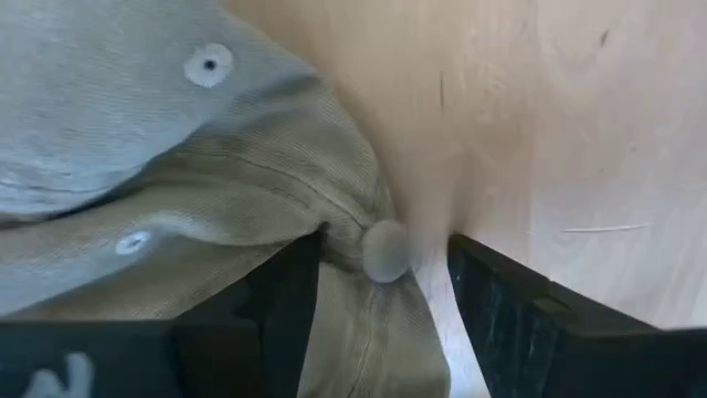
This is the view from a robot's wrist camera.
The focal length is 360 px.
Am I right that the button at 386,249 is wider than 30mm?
No
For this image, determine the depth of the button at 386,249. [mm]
95
